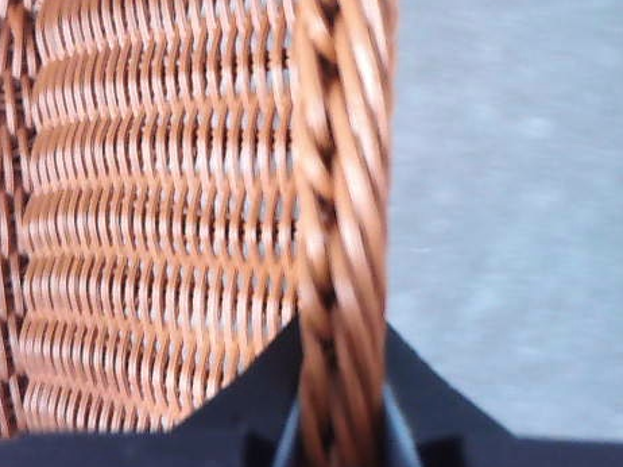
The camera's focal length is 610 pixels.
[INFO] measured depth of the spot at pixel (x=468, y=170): 29.5 centimetres
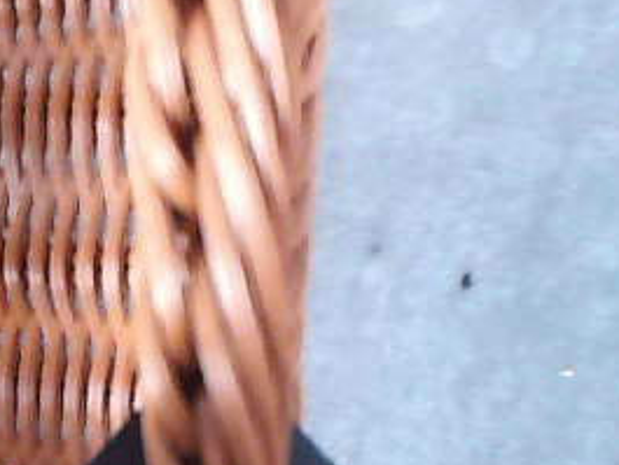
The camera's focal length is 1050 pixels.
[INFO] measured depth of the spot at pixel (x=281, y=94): 9.2 centimetres
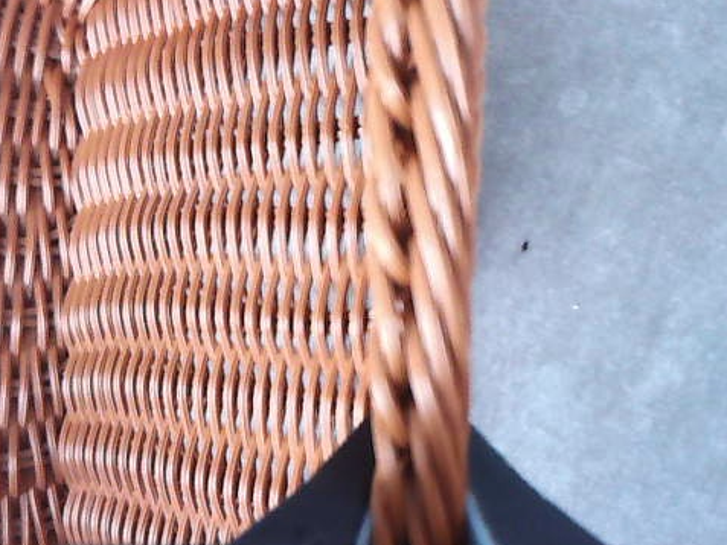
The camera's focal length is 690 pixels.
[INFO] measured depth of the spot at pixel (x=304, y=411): 18.5 centimetres
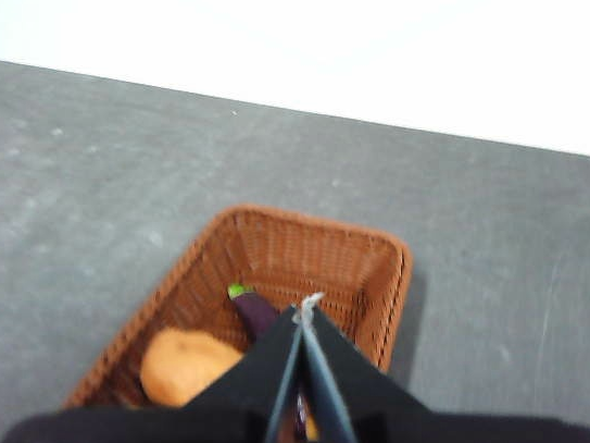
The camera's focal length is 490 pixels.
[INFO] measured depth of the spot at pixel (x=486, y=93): 70.8 centimetres
